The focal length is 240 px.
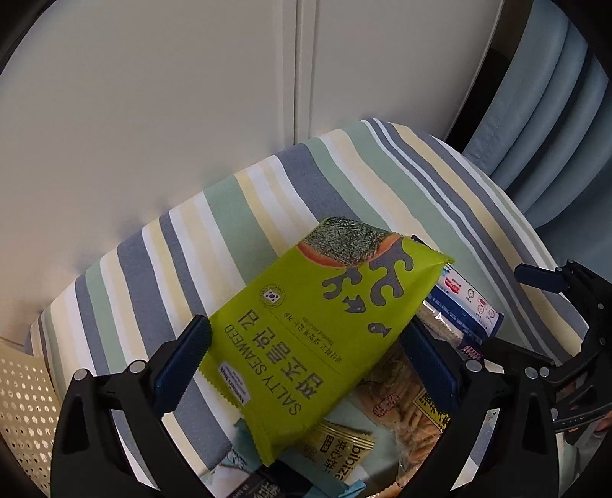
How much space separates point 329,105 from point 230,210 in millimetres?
146

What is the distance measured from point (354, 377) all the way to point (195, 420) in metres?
0.122

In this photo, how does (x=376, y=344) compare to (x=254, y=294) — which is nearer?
(x=376, y=344)

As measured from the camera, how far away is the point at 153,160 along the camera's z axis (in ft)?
0.474

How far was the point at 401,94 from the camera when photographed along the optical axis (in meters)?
0.251

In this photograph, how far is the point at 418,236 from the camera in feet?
0.634

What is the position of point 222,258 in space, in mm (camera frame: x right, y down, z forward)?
(-62, 5, 174)

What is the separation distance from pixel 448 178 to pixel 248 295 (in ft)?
0.829

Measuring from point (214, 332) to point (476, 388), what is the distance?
12.3 centimetres

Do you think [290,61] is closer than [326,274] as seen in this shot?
No

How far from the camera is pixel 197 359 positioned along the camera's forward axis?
93mm

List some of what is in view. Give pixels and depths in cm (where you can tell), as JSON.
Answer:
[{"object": "perforated cream basket", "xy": [23, 413]}, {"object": "green seaweed packet", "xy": [325, 337], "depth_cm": 9.8}]

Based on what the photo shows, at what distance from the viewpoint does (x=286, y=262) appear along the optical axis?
13.6 cm

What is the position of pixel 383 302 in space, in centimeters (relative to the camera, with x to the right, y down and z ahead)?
(3.5, 2.3, 10.0)

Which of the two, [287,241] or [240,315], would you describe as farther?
[287,241]

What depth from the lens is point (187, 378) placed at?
0.260 feet

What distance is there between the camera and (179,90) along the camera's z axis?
116mm

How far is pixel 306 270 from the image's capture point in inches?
5.01
